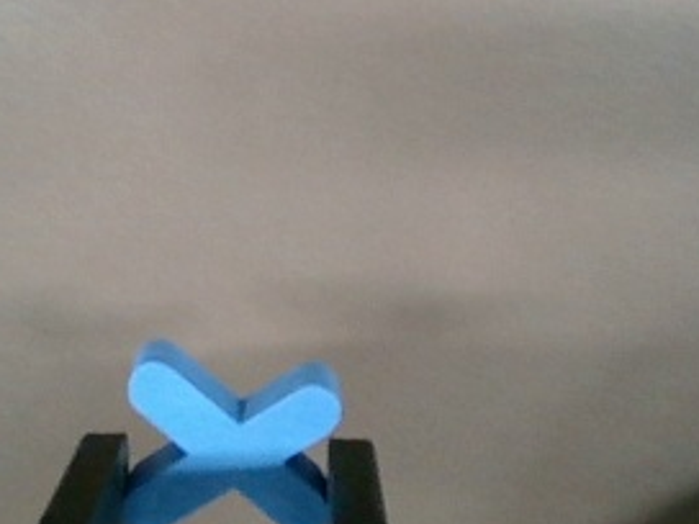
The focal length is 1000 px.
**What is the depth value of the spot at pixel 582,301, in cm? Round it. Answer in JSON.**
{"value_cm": 22}

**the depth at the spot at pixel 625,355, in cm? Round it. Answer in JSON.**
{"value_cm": 23}

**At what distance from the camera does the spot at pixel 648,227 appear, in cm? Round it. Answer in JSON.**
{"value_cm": 22}

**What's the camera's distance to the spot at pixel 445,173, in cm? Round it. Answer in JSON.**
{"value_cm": 21}

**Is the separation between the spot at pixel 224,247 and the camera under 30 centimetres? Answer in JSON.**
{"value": true}

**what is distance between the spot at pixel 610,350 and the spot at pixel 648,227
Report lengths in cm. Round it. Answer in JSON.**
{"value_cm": 3}

